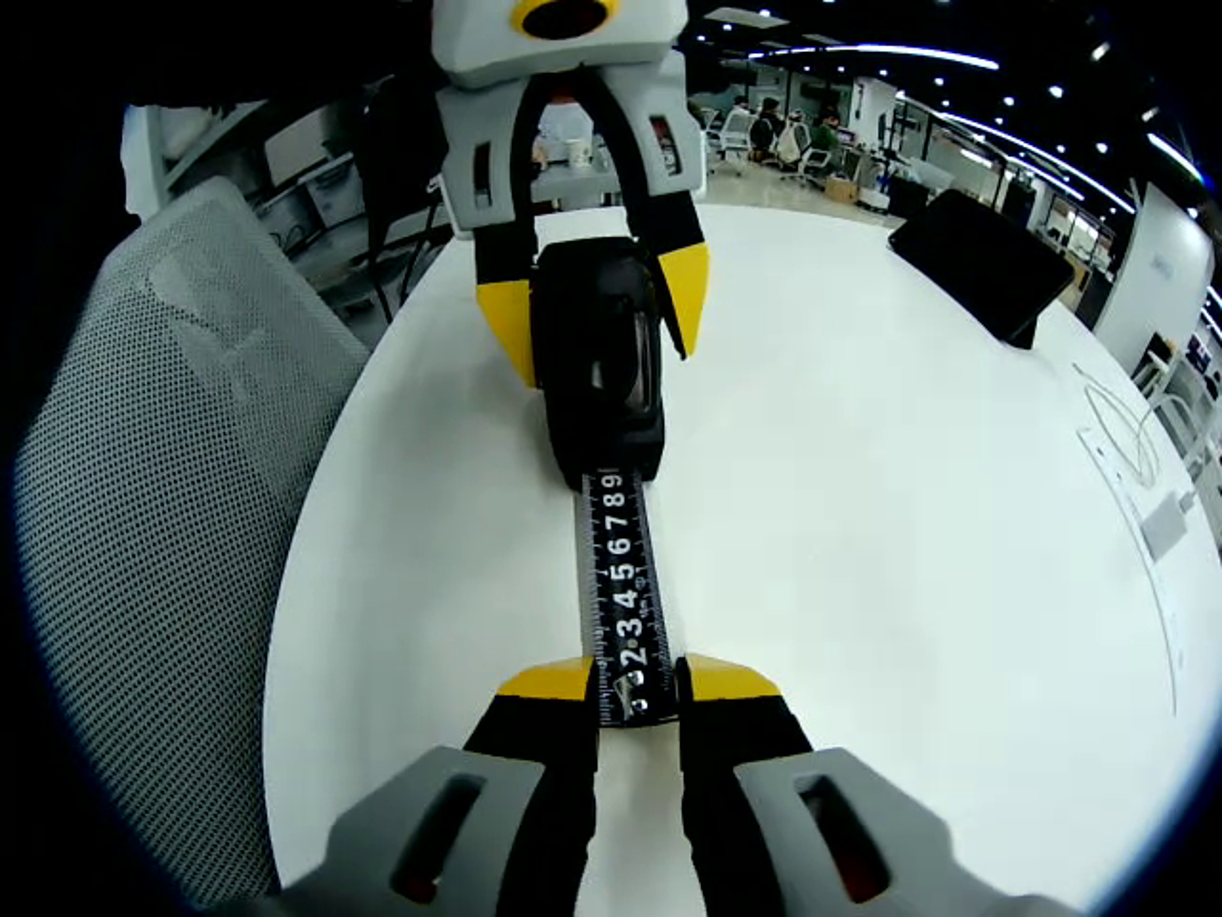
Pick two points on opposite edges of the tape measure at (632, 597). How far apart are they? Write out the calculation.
Real span: about 2.3 cm
Edges: (590, 602), (660, 594)
Span in the image = sqrt((660 - 590)^2 + (602 - 594)^2) = 70 px
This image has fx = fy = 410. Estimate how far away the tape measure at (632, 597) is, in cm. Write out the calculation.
Distance = focal length * real span / span in the image = 410 * 2.3 / 70 = 13.5 cm
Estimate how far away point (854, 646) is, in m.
0.121
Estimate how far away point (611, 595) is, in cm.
12.9
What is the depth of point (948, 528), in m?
0.148
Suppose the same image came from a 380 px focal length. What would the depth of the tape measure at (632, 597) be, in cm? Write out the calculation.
Distance = focal length * real span / span in the image = 380 * 2.3 / 70 = 12.5 cm
